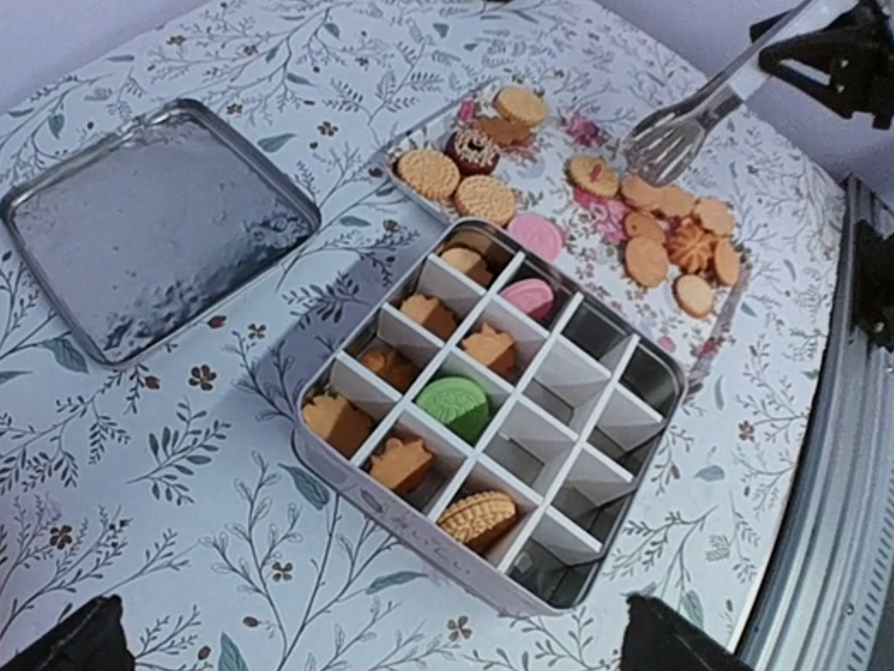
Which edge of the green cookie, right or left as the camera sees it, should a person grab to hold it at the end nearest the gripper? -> left
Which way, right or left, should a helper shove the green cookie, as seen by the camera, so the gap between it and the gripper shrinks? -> left
